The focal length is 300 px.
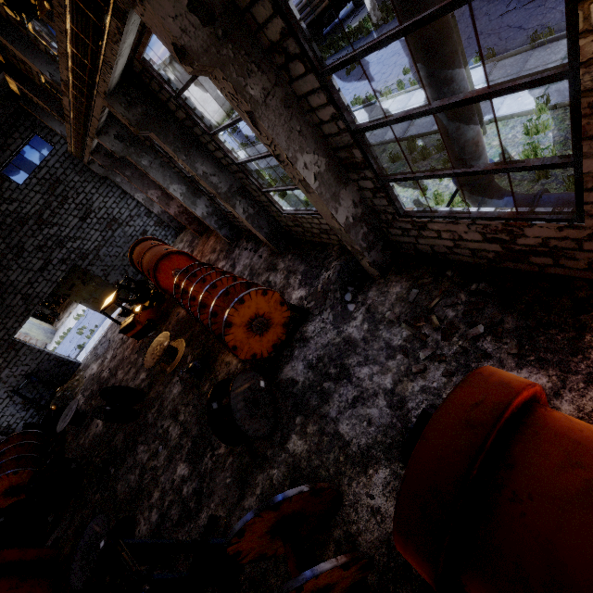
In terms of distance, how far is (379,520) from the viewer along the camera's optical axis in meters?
4.83

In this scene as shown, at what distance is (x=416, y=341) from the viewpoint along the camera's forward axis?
605cm

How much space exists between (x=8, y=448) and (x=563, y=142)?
22.4 metres

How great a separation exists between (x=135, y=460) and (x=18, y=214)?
612 inches

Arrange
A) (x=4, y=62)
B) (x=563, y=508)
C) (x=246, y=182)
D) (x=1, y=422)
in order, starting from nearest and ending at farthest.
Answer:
1. (x=563, y=508)
2. (x=246, y=182)
3. (x=4, y=62)
4. (x=1, y=422)

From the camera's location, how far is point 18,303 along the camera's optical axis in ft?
56.6

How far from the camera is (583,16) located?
2.39m

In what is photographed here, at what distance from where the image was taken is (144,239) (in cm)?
1788

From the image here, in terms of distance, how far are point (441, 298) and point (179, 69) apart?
41.6 metres

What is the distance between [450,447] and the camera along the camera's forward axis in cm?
275

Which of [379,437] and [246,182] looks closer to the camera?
[379,437]

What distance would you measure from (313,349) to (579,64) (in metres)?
6.40

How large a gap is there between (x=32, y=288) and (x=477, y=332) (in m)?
22.4

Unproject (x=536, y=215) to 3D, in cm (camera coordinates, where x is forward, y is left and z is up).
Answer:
(434, -351, 119)

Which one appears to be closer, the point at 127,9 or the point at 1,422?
the point at 127,9

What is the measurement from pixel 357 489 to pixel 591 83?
6.18 meters

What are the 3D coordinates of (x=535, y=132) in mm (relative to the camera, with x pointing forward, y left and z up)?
(7297, -5872, 4025)

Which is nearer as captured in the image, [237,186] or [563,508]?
[563,508]

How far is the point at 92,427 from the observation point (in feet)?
44.3

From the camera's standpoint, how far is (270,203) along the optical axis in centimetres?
942

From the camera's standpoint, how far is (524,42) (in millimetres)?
9492

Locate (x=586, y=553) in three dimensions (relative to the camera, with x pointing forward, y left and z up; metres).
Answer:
(2.09, -2.04, -1.81)

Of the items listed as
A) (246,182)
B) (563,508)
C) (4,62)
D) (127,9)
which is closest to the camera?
(563,508)
